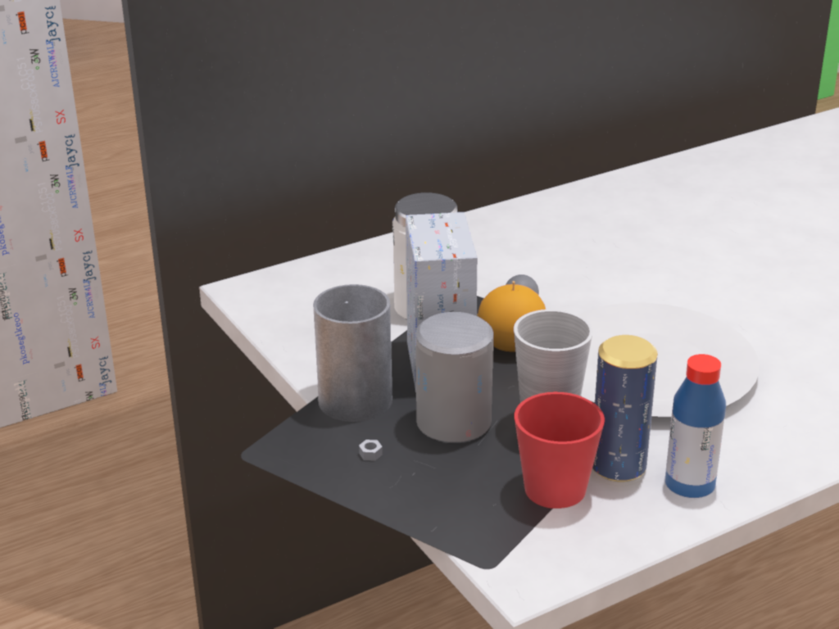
Between pixel 90,413 and the mug at 353,352, the distance is 1.37 m.
From the lens, the can at 454,377 is about 1.28 m away.
The real-world distance between the can at 454,377 and the bottle at 696,429 is approximately 0.23 m.
The estimated distance from pixel 324,329 to pixel 637,272 is 0.47 m.
The segment joining pixel 689,395 and pixel 564,267 has a length of 0.44 m.
The range from the camera to pixel 522,184 is 1.93 m.
Relative to the camera, the bottle at 696,429 sits at a depth of 1.21 m.
